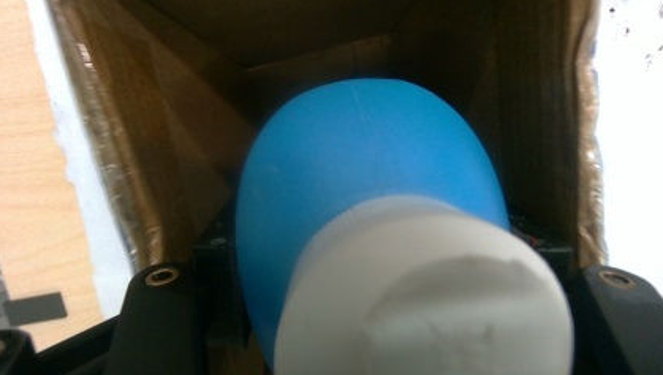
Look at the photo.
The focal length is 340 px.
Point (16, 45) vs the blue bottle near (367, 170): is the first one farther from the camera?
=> Yes
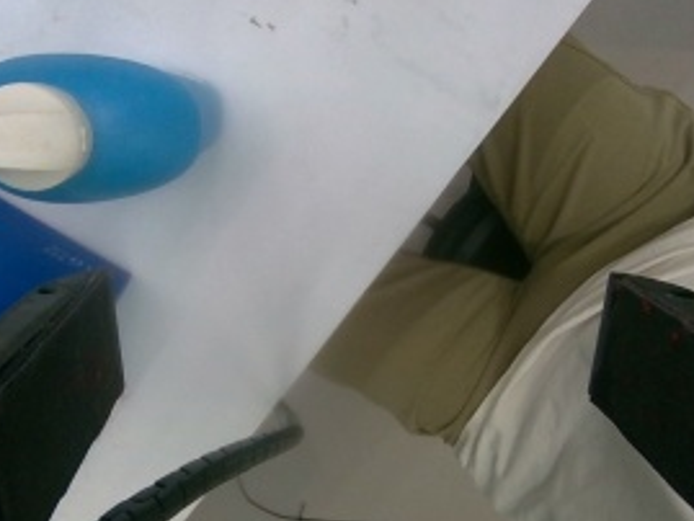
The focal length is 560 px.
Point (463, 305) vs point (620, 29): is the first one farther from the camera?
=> No
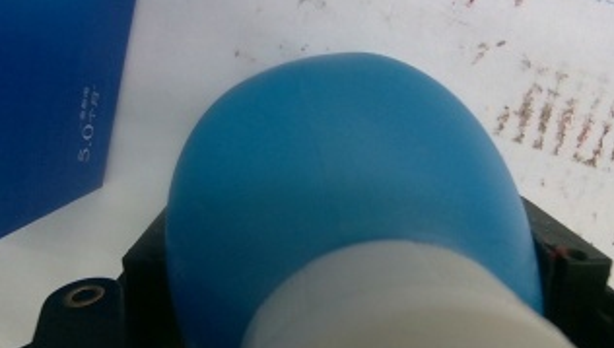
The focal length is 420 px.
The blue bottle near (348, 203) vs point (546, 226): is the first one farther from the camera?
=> No
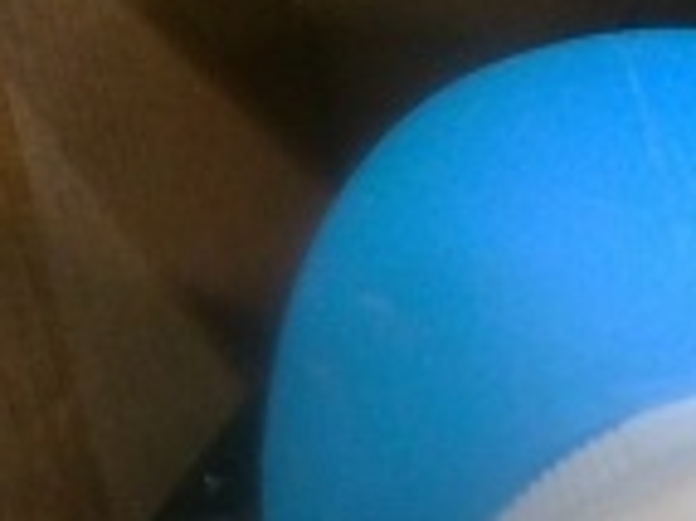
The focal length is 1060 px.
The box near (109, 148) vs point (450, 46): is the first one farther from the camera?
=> No
